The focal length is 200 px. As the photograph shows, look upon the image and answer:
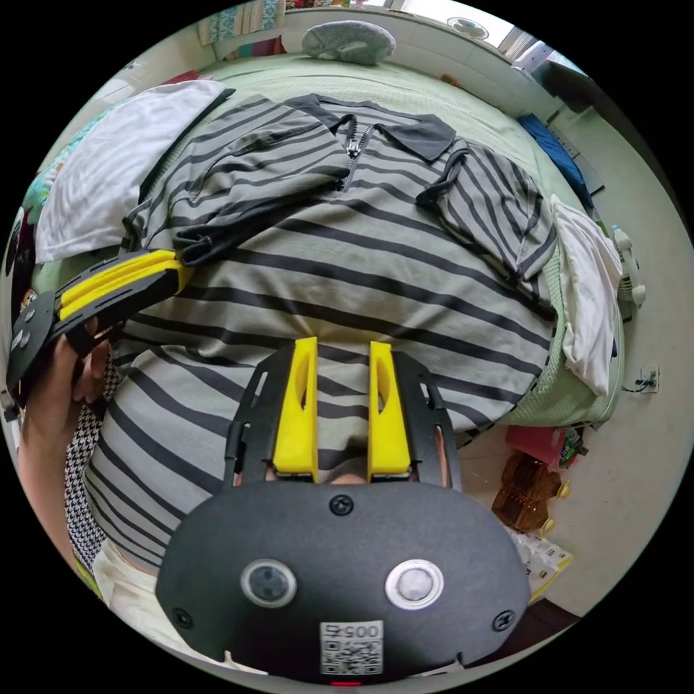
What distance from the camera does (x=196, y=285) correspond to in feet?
0.520

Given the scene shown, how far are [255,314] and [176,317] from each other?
0.094 metres

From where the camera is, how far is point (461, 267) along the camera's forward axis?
0.178 m

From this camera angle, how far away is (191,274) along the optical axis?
0.510 ft

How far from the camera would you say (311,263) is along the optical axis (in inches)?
6.62

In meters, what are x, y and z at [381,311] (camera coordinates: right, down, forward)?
(0.029, -0.035, 0.175)

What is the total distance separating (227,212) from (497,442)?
1.197 metres

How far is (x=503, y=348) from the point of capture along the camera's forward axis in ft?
0.595

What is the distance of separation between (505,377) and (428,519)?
0.697ft

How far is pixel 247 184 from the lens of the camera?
0.168 meters

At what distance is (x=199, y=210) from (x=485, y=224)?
0.339 metres

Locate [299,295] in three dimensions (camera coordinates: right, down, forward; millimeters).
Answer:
(-43, -48, 169)

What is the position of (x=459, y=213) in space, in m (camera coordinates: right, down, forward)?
(0.130, -0.160, 0.185)

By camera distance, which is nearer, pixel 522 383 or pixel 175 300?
pixel 175 300

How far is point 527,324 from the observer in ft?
0.597

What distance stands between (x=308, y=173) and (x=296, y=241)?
3.53 inches

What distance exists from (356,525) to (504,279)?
0.256 metres

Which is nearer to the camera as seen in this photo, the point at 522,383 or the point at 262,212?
the point at 262,212

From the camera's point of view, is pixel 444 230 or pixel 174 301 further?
pixel 444 230

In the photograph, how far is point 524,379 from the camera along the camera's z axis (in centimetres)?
18.9

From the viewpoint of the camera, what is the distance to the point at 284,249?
0.165 meters
